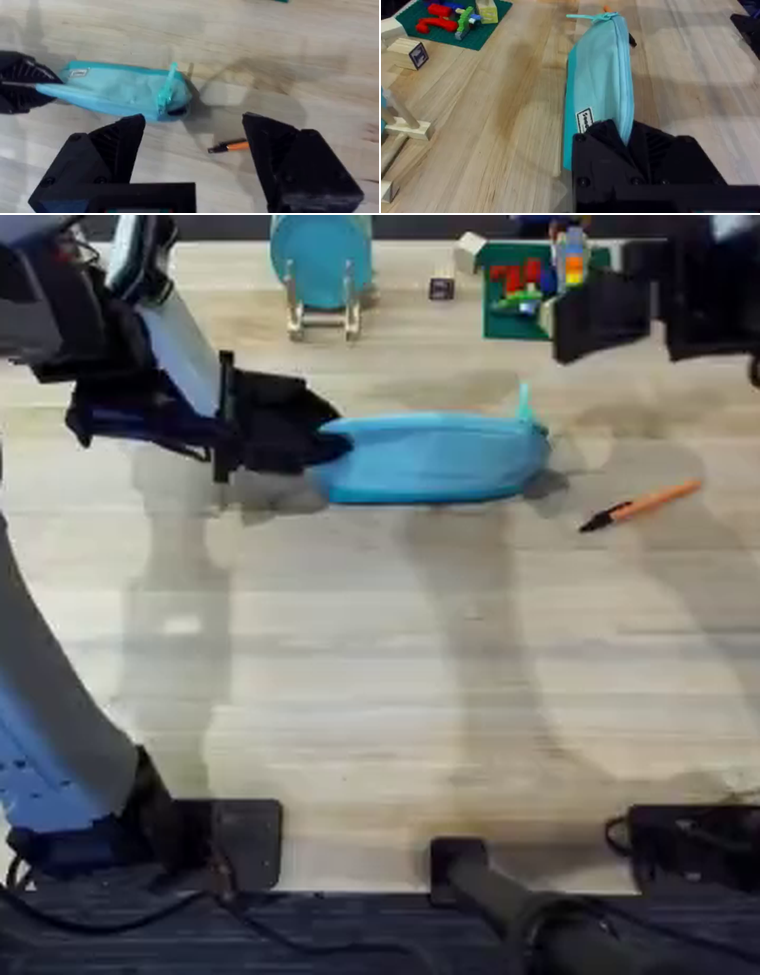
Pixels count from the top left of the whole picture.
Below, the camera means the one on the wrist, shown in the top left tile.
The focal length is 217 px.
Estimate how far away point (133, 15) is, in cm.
37.1
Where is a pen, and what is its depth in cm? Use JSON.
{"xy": [228, 147], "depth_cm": 35.1}
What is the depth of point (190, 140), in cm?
37.2
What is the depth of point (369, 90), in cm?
31.8
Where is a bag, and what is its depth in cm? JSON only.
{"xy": [112, 92], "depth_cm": 29.6}
